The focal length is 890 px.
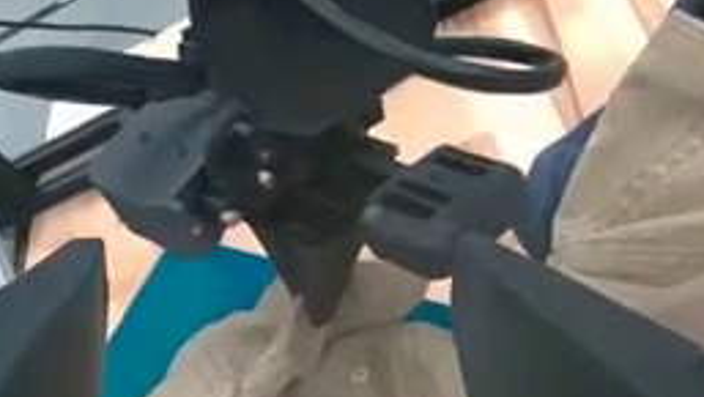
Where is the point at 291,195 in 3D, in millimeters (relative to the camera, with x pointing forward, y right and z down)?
(337, -24, -1)

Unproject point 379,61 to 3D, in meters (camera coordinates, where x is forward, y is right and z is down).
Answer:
(0.246, 0.007, -0.038)

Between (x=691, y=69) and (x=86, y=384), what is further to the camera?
(x=691, y=69)

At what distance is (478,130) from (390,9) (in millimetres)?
401

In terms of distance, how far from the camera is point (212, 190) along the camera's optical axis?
0.301m

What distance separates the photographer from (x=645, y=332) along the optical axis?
86 mm

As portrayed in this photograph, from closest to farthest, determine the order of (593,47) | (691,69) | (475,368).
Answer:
(475,368)
(691,69)
(593,47)

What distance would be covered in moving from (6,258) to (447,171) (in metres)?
0.566

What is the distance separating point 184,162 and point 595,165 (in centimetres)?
25.1

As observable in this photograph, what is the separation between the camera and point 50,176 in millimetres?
840

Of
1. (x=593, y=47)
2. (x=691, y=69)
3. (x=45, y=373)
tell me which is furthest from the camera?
(x=593, y=47)

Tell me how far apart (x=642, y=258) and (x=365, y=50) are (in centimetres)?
23.5

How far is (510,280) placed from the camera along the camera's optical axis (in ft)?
0.317

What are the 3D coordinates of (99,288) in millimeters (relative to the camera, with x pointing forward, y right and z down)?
(91, -26, 9)

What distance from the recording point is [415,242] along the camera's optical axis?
0.980 ft

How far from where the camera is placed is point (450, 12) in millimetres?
715

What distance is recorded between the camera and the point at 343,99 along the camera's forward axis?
0.250 metres

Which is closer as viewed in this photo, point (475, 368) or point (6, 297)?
point (6, 297)

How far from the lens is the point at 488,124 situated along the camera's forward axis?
2.085ft

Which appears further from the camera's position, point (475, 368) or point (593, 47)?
point (593, 47)

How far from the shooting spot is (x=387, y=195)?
310 millimetres

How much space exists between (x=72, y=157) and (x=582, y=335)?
811 mm
